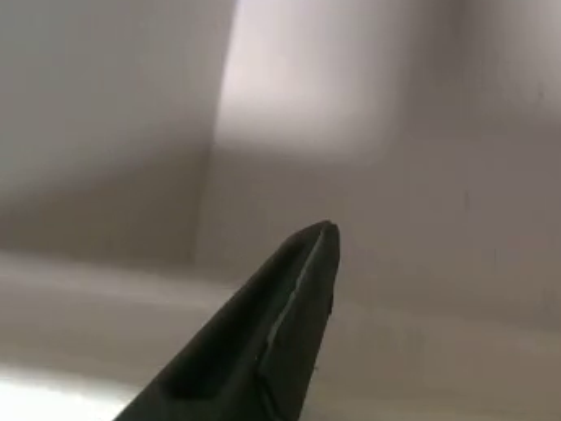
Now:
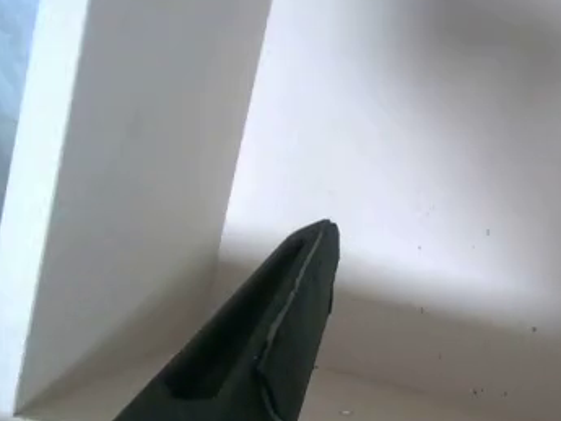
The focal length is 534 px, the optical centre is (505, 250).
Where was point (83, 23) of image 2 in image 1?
out of view
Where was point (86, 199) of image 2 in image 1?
out of view
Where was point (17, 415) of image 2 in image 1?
out of view
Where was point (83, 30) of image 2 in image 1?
out of view
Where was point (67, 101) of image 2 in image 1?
out of view
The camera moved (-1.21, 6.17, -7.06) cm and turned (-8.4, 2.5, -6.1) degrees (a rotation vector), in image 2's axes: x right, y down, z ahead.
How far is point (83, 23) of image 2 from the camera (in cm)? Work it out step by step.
In image 1: out of view, so can't triangulate
Depth by eye ≈ 20.2 cm
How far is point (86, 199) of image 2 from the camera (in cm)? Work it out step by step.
In image 1: out of view, so can't triangulate
Depth by eye ≈ 22.6 cm
